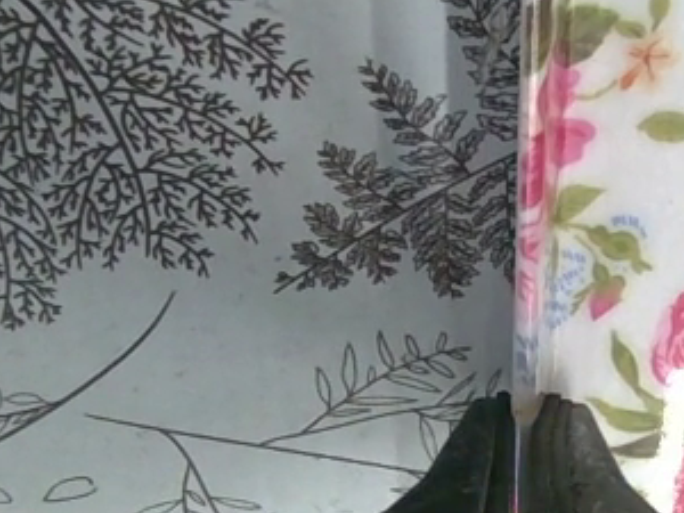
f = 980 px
[request] Which object, the surface at [158, 498] or the surface at [573, 62], has more distance to the camera? Answer in JSON.
[reply] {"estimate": "surface at [158, 498]"}
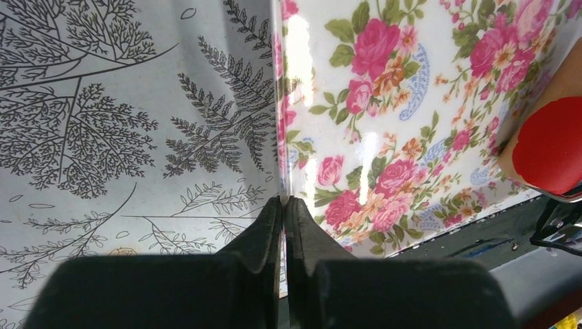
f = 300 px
[request] Which object, the surface at [263, 191] or the surface at [499, 199], has more distance to the camera? Answer in JSON.
[reply] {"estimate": "surface at [499, 199]"}
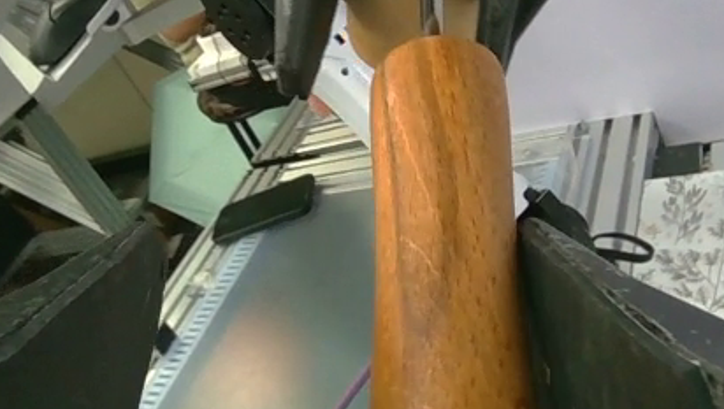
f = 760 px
[request] Which object, the surface at [649, 341] or the surface at [60, 153], has more distance to the camera? Answer in JSON.
[reply] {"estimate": "surface at [60, 153]"}
